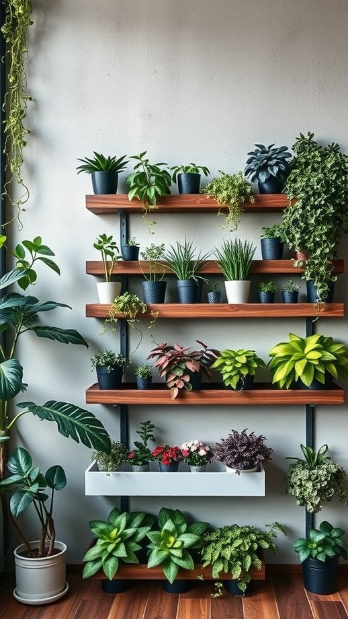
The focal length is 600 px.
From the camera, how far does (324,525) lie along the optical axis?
2.98 m

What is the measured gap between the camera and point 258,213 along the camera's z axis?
3091 millimetres

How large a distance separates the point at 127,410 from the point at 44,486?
55 cm

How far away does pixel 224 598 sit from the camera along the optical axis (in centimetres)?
283

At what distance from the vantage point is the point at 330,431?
309cm

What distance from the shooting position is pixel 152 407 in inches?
123

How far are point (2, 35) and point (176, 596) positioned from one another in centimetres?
291

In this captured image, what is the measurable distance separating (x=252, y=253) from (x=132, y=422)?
42.3 inches

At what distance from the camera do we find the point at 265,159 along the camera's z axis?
2.91 metres

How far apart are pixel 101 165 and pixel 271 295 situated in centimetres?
105

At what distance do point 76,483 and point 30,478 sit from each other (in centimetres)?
42

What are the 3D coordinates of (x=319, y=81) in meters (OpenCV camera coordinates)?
(0.75, -1.17, 3.07)

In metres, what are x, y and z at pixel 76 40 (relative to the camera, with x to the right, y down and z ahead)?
(-0.50, -1.39, 3.12)

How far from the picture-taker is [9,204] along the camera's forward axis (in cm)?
317

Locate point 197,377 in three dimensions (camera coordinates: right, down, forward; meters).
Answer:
(0.11, 0.32, 2.90)

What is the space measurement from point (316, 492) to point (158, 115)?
2.03 metres

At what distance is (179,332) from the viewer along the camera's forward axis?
3.12m

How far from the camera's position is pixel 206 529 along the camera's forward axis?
2976 mm
